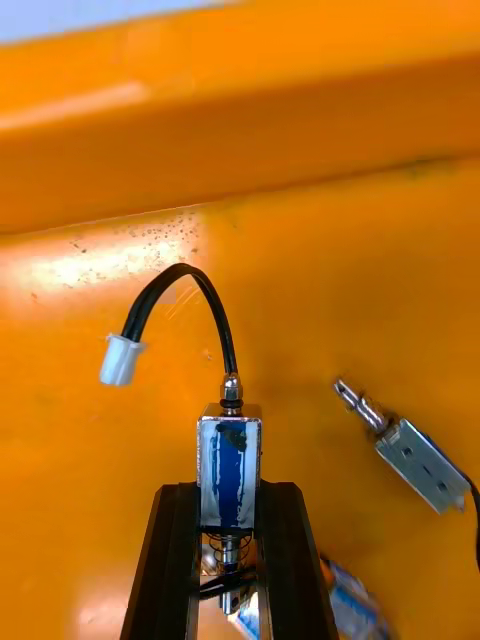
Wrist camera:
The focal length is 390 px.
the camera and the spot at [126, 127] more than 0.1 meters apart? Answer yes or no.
no
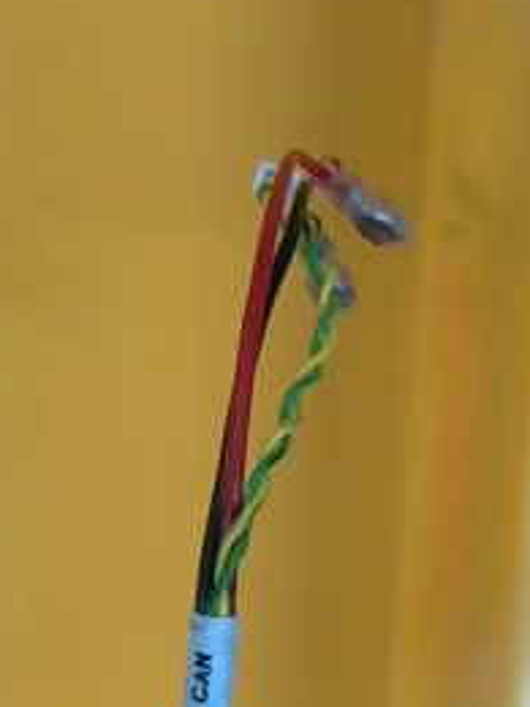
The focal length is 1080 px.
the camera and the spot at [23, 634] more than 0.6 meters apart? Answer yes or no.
no
